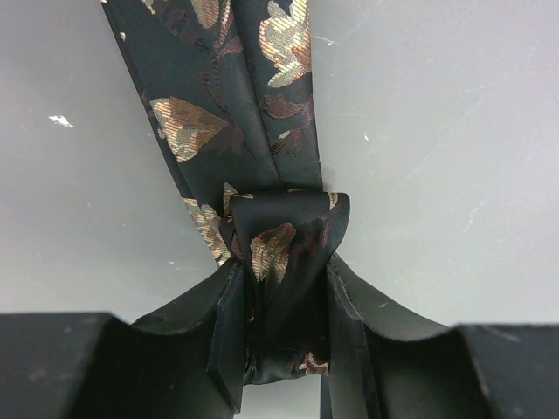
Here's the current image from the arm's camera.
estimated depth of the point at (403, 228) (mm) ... 148
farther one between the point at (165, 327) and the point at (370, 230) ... point at (370, 230)
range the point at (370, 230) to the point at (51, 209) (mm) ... 128
